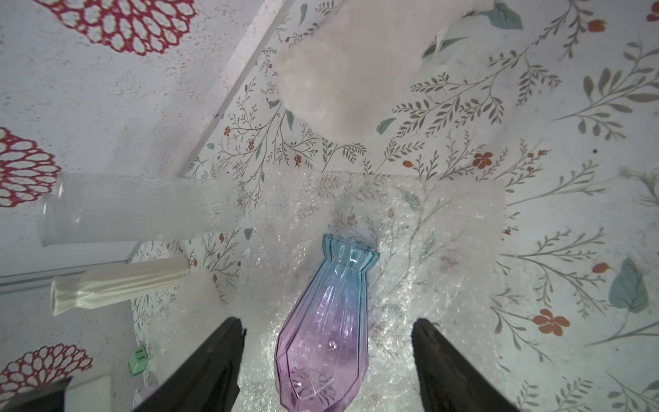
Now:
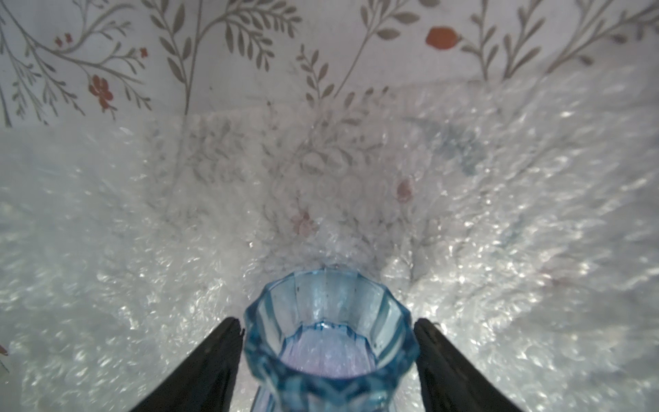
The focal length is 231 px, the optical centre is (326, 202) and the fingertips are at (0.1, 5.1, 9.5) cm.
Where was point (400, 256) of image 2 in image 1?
[386, 241]
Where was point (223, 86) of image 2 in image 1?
[337, 165]
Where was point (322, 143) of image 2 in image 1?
[365, 190]
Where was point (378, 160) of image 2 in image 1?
[383, 199]
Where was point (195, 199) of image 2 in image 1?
[315, 201]
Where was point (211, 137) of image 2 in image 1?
[328, 180]
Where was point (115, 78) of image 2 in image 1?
[304, 156]
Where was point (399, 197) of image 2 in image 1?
[388, 214]
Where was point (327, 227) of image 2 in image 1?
[360, 223]
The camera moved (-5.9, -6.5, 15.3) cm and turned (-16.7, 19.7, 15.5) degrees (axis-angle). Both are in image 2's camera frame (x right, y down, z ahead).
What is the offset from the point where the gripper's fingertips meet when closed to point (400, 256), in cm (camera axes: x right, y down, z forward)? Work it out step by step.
In image 1: (386, 241)
Lens distortion: small
With the camera's turn undone = (386, 241) rotated by (16.7, -19.7, -15.5) degrees = (304, 167)
Parallax in x = 304 − 400 = -96 px
Pixels from centre = 304 − 326 = -22 px
Depth = (focal length × move right − pixels from centre × move ahead) / parallax = (231 × (-5.9) − (-22) × 15.3) / (-96) = (-1362.9 − (-336.6)) / (-96) = -1026.3 / (-96) = 10.7 cm
Right of the camera = (x − centre x) × depth / focal length = (400 − 326) × 10.7 / 231 = 3.4 cm
Down from the camera = (y − centre y) × depth / focal length = (256 − 202) × 10.7 / 231 = 2.5 cm
From the fingertips = (right, down, depth) − fingertips = (3.4, 2.5, 10.7) − (0.1, 5.1, 9.5) = (3.3, -2.6, 1.2) cm
Between the fingers? no
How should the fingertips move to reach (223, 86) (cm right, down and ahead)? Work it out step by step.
In image 1: (337, 165)
Lens distortion: small, but non-square pixels can throw off triangulation
Estimated depth ≈ 9.8 cm
Right of the camera ≈ -4.4 cm
Down from the camera ≈ -4.6 cm
From the fingertips = (right, down, depth) − fingertips = (-4.4, -4.6, 9.8) − (0.1, 5.1, 9.5) = (-4.5, -9.7, 0.3) cm
Between the fingers? no
